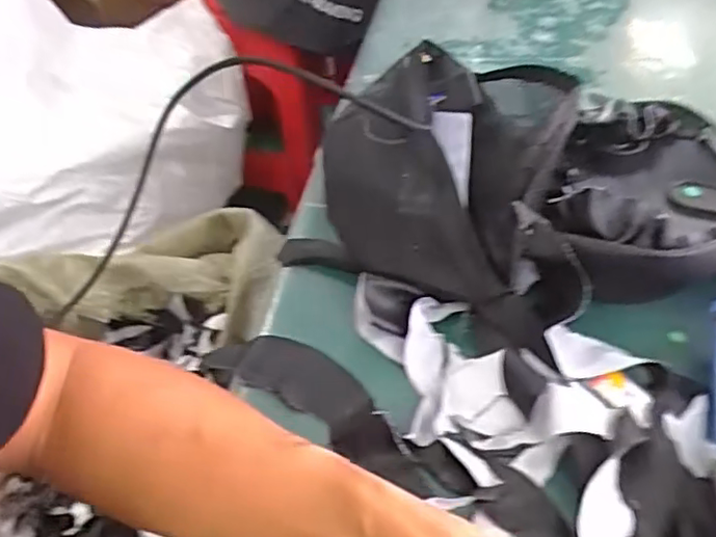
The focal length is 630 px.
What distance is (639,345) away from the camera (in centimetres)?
43.7

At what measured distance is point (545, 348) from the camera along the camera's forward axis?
0.421 m

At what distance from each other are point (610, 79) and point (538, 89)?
0.151 meters

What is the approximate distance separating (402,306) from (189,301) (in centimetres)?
56.5

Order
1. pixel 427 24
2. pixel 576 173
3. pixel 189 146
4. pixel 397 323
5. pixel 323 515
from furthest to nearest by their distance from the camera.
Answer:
pixel 189 146 > pixel 427 24 > pixel 576 173 > pixel 397 323 > pixel 323 515

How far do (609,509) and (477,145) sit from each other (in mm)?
321

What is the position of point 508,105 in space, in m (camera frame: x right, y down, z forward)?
(0.145, -0.157, 0.604)

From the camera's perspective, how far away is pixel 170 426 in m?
0.302

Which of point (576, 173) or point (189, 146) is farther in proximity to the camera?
point (189, 146)

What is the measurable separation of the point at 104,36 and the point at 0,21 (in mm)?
229

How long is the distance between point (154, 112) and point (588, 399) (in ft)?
3.872

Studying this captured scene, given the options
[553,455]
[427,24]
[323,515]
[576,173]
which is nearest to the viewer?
[323,515]

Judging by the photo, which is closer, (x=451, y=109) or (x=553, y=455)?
(x=553, y=455)

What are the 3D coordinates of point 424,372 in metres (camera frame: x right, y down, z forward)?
(0.043, 0.068, 0.419)

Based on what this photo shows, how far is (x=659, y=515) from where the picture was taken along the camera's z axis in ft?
1.096

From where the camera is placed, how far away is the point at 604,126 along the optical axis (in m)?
0.489

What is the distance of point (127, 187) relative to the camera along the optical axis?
122.0cm

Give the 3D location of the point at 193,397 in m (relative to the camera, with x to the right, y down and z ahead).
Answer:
(-0.083, 0.065, 0.319)

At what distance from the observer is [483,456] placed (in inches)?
14.79

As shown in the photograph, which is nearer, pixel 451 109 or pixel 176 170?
pixel 451 109

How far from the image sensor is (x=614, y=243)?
1.307 feet

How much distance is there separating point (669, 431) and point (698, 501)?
3.9 centimetres

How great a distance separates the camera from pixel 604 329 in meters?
0.436
